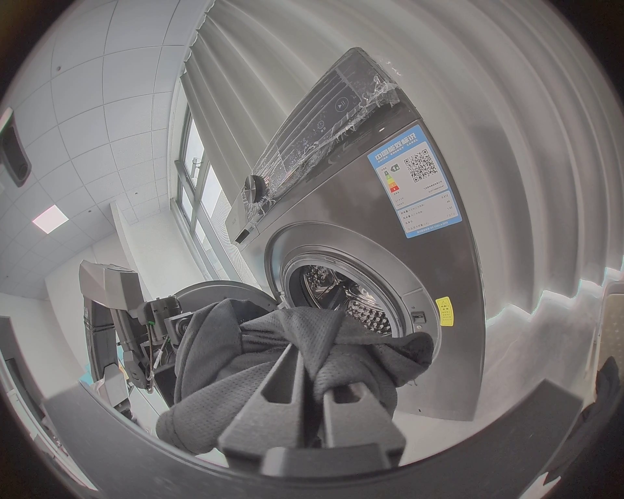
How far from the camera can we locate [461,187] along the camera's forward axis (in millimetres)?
129

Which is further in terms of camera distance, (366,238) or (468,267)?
(366,238)

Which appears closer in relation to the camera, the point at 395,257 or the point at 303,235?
the point at 395,257

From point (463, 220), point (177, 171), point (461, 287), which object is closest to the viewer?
point (463, 220)

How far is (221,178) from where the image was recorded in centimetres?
112.8

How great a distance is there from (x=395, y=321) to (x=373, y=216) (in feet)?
0.615

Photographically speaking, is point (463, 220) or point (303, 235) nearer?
point (463, 220)

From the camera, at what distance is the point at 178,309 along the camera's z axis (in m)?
0.193

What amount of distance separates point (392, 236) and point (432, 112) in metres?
0.147

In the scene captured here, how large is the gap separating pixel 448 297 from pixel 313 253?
0.232 m

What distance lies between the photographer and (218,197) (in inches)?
79.37

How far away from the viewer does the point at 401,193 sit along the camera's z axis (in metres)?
0.169

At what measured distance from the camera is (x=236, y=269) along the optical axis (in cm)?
261.5

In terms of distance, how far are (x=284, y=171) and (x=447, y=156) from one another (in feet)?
0.730

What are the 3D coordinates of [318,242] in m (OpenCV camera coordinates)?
(0.010, -0.013, 0.299)

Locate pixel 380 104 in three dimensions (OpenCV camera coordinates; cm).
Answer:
(6.9, -14.8, 13.2)

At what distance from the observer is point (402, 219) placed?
181 mm

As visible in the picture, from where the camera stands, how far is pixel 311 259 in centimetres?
32.4

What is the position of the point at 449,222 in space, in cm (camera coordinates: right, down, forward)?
(14.6, -2.9, 14.8)

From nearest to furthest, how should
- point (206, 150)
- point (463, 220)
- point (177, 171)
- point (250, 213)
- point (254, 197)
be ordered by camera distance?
1. point (463, 220)
2. point (254, 197)
3. point (250, 213)
4. point (206, 150)
5. point (177, 171)

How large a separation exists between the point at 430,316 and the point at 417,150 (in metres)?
0.226

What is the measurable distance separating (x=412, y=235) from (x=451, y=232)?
0.045 m

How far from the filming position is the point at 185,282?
3.093 metres
